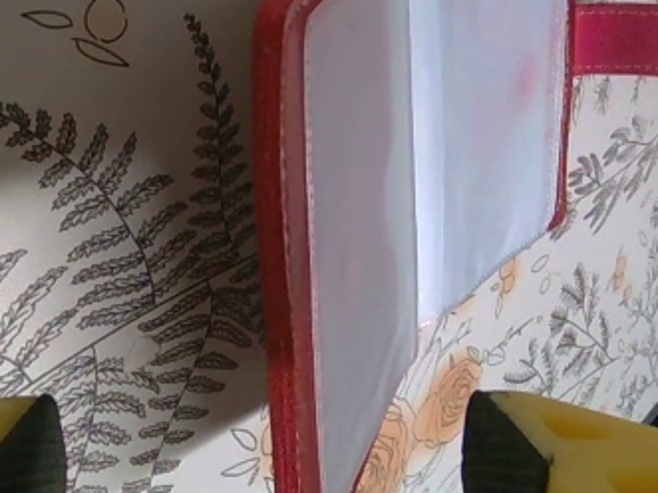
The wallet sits 6 inches from the camera.
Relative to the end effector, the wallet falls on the right.
